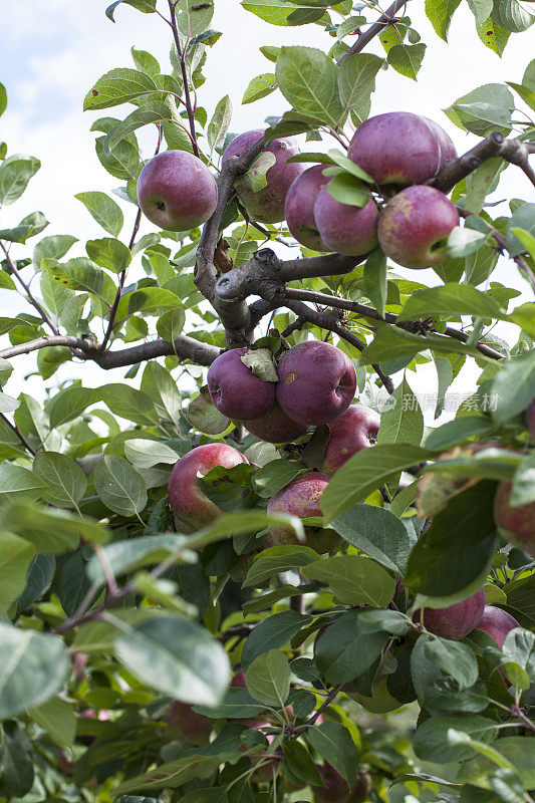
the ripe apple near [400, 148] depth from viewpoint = 742 mm
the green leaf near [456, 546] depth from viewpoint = 642 mm
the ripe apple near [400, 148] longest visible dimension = 77 mm
